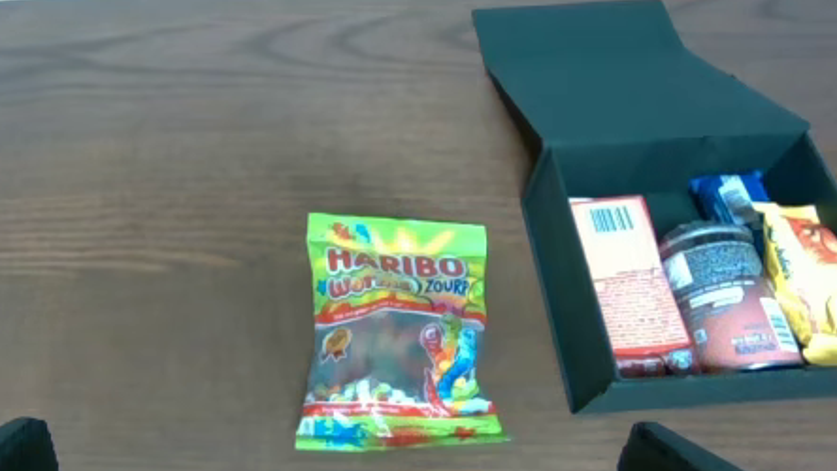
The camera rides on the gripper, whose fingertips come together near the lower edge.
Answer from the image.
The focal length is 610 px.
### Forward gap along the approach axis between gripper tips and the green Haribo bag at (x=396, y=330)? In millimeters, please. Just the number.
290

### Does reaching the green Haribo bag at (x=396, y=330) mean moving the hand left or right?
right

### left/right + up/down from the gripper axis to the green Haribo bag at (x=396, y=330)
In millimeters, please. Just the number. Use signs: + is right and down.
(46, 178)

